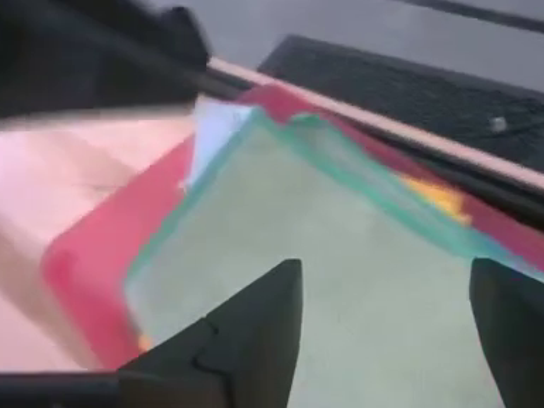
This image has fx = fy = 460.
please estimate depth for pixel (x=86, y=243)
Report lengths in centimeters. Round it. Leave out the unit.
=> 28
Estimate the distance from the camera to pixel (x=457, y=57). Report lengths in centimeters. Round it. Leave out the unit.
=> 162
For this image, determine the depth of pixel (x=84, y=281). Report lengths in centimeters. Round it. Leave out the unit.
=> 27
Camera distance of pixel (x=366, y=268) in centimeters? Round it. Leave out the unit.
=> 21
